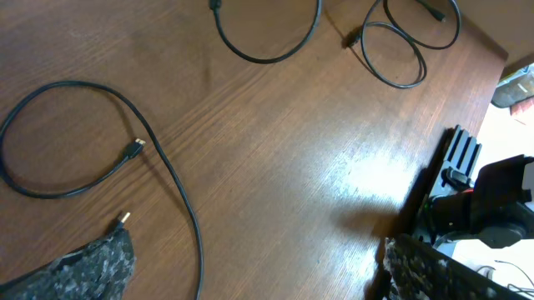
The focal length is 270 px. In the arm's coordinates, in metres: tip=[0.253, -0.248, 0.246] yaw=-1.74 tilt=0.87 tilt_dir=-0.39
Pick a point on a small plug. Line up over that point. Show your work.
Small plug: at (134, 148)
Spot straight below the gripper: (211, 255)
Offset right in the picture ≈ -0.106 m
Offset up in the picture ≈ 0.123 m
Picture right, in the arm's axes = (cos(yaw), sin(yaw)) = (cos(-1.74), sin(-1.74)) = (-0.168, -0.986)
Picture up, in the arm's axes = (-sin(yaw), cos(yaw)) = (0.986, -0.168)
Move = offset right · picture right + offset up · picture up = -0.106 · (-0.168, -0.986) + 0.123 · (0.986, -0.168) = (0.139, 0.084) m
Goal = tip + move = (0.253, -0.248) + (0.139, 0.084) = (0.392, -0.164) m
Distance to move = √(0.139² + 0.084²) = 0.162 m
Lined up before the move (within 0.02 m)? 0.162 ≥ 0.02, so no
